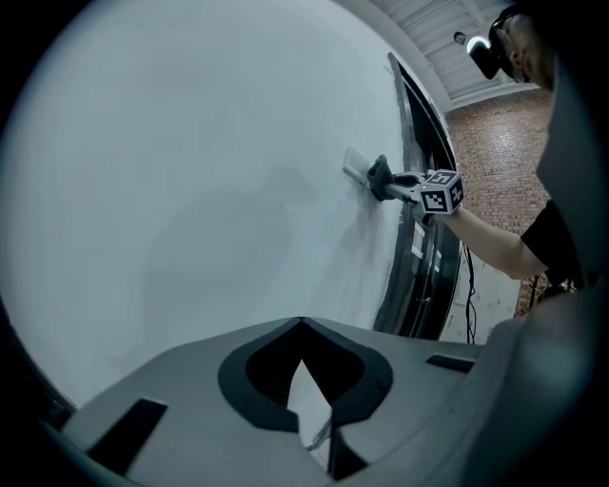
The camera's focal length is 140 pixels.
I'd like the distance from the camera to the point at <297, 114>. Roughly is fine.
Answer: 11 in
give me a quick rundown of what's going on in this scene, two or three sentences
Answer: a person on the right is reaching out with a hand-held gripper that has a patterned marker cube on it, holding a pale flat piece up to a big white surface. behind them there's a brick wall and a light-coloured ceiling. the camera's own gripper shows along the bottom of the view.
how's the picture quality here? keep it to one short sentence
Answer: it's a bit soft and dim with a cool tint, and the corners are dark from the fisheye lens.
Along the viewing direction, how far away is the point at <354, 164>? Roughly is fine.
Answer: 14 in
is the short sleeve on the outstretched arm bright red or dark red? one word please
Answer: black
